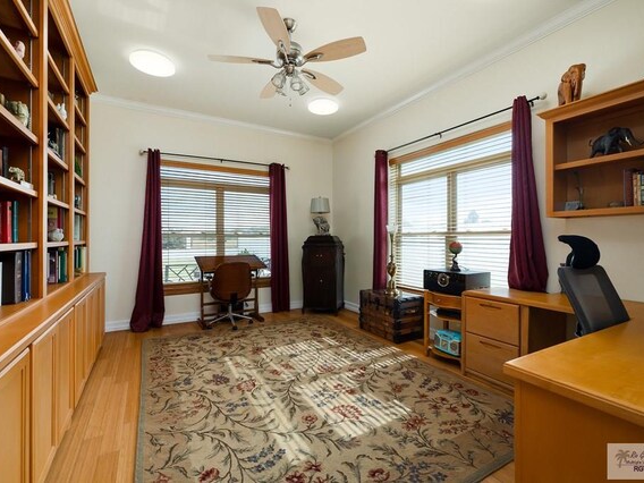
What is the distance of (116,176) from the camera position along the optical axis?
13.3 feet

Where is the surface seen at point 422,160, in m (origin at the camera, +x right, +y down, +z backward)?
(1.25, -1.01, -3.85)

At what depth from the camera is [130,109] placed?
13.5 ft

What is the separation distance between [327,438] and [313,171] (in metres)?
4.26

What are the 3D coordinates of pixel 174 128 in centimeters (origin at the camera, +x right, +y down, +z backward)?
(-203, -155, -435)

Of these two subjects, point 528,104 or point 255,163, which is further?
point 255,163

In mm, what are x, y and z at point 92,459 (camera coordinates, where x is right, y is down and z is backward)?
(-1204, 1147, -1668)

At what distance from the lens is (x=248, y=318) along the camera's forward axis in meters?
4.30

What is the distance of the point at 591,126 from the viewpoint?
228 centimetres

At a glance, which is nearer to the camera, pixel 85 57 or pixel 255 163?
pixel 85 57

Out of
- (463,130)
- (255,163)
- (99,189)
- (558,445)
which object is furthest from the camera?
(255,163)

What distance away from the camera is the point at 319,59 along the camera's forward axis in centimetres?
240

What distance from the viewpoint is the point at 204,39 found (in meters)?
2.77

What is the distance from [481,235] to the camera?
3174 mm

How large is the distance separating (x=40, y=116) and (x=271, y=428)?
93.1 inches

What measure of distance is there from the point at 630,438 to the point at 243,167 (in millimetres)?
4798

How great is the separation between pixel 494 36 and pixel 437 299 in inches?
95.0

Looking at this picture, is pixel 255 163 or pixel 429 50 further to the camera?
pixel 255 163

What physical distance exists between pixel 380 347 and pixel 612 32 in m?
3.22

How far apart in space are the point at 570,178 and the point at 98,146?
5.01m

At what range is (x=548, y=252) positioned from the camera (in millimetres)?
2582

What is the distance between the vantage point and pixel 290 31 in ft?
8.44

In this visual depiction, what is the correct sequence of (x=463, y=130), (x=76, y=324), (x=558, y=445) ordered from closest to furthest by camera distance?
1. (x=558, y=445)
2. (x=76, y=324)
3. (x=463, y=130)
